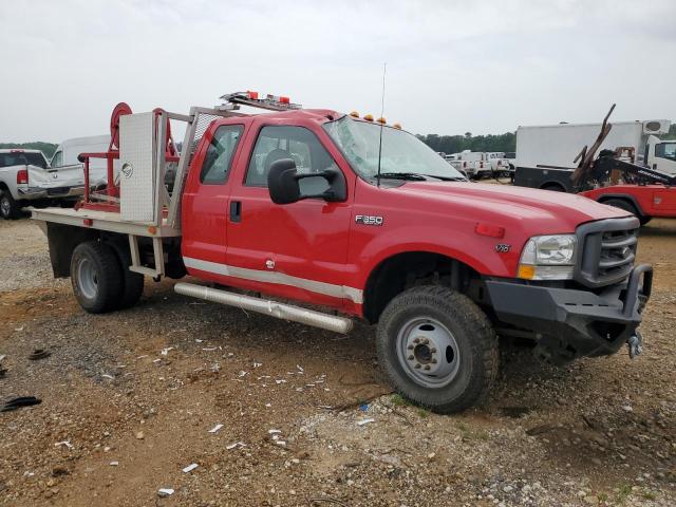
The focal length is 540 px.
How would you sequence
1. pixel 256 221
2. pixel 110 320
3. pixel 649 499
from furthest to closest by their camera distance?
pixel 110 320 > pixel 256 221 > pixel 649 499

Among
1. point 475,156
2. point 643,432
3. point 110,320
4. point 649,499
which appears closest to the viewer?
point 649,499

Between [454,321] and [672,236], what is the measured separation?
10.4 m

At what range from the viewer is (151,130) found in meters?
5.00

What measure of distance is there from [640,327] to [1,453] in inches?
210

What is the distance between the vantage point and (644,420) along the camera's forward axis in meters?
3.56

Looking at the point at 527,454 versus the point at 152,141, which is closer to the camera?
the point at 527,454

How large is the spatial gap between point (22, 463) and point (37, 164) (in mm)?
16746

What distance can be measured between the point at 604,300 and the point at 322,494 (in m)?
1.93

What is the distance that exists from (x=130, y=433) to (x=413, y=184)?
8.19 ft

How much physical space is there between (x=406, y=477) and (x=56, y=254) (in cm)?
529

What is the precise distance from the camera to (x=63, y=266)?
6531mm

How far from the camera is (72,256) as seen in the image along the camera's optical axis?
6281 millimetres

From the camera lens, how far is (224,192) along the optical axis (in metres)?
4.63

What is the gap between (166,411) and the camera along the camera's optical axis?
3.68m

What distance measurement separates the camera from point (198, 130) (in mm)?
5188

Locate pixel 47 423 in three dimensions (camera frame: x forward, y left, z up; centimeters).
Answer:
(352, 188, -110)

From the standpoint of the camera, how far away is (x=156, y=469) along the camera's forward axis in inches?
118

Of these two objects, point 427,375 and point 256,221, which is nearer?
point 427,375

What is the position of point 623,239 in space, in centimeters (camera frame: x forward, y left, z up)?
(355, -186, 9)

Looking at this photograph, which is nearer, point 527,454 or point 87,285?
point 527,454

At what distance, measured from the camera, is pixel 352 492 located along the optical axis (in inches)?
109

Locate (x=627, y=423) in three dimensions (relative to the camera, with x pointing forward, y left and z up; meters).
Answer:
(3.54, -1.88, -1.10)
